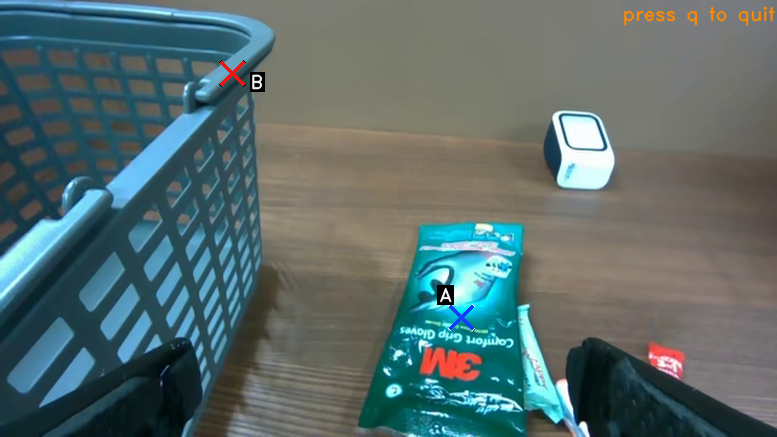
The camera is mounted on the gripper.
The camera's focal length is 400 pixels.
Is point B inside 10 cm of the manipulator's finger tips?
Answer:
no
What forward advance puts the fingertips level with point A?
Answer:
25.2 cm
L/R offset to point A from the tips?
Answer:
right: 7.3 cm
